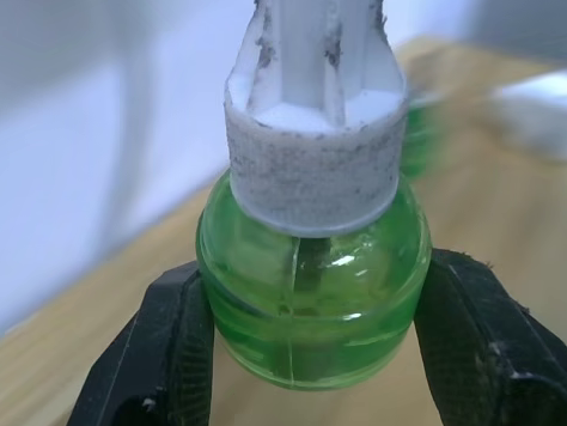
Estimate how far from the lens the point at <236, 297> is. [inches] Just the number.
3.1

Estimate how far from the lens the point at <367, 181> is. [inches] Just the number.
2.5

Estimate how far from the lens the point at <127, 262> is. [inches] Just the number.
10.1

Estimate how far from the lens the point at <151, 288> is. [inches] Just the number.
3.1

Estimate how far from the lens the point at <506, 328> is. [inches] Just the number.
2.6

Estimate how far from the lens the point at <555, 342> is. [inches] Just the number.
2.6

